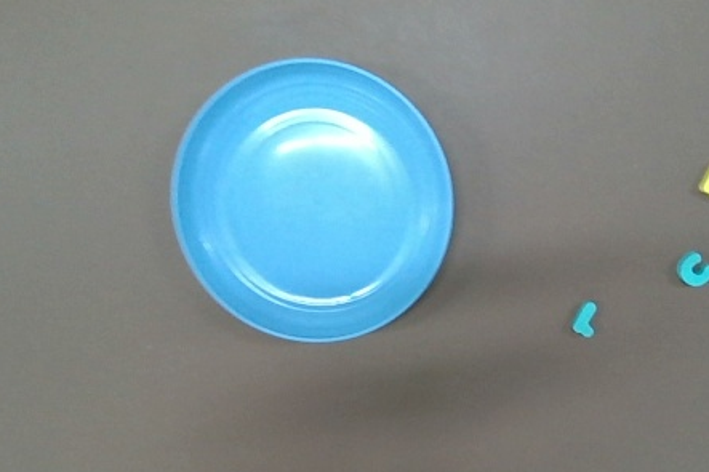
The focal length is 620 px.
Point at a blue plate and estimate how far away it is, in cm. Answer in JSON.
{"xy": [311, 186], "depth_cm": 45.2}
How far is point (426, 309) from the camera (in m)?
0.477
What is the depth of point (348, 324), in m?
0.464
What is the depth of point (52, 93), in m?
0.444
